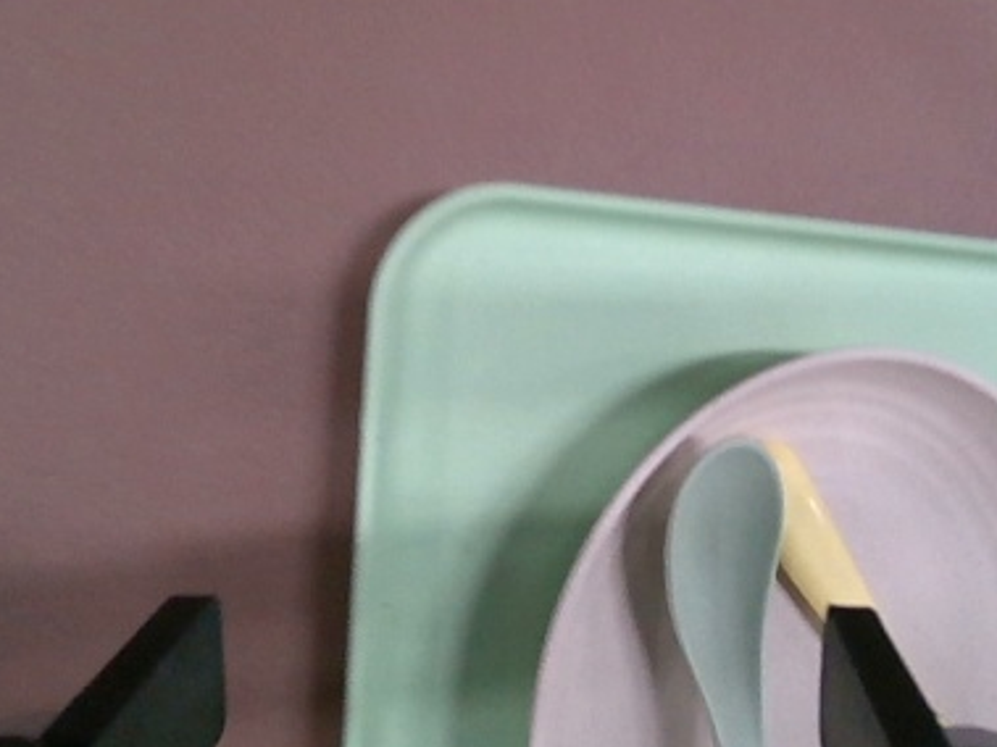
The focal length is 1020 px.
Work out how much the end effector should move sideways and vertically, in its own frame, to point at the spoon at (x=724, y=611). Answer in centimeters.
Right 4.3 centimeters, down 2.3 centimeters
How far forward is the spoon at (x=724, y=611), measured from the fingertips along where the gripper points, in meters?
0.075 meters
